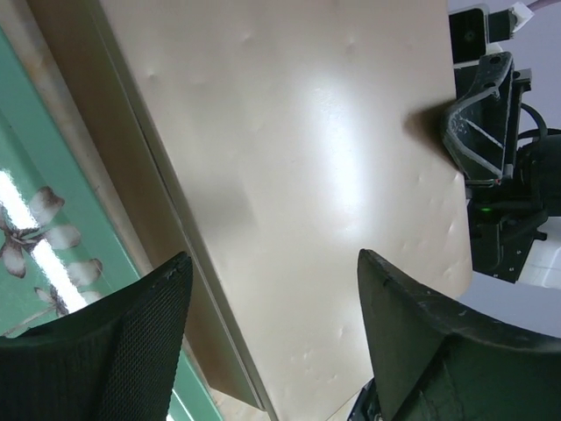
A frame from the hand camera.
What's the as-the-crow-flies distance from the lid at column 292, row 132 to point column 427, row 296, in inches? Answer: 4.4 inches
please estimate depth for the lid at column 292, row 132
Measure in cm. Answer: 18.6 centimeters
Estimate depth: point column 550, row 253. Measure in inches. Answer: 13.9 inches
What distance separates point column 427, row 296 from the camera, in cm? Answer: 9.9 centimeters
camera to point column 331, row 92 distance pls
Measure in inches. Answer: 7.6 inches
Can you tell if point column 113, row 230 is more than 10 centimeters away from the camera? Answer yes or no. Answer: yes
